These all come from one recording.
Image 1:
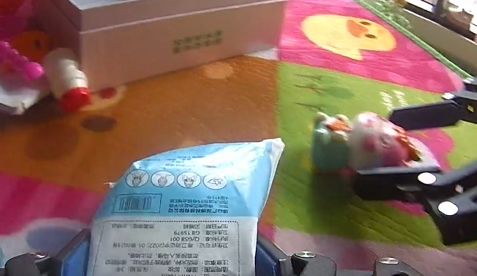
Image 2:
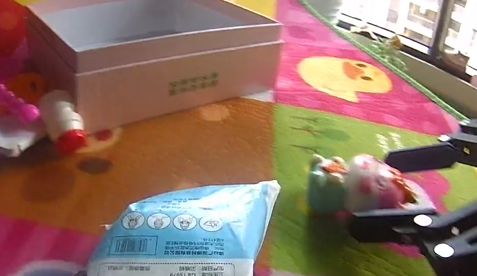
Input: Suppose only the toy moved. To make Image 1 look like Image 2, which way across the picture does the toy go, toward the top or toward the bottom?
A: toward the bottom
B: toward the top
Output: A
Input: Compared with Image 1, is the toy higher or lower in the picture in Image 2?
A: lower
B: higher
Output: A
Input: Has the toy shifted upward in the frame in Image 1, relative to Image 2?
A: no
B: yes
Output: B
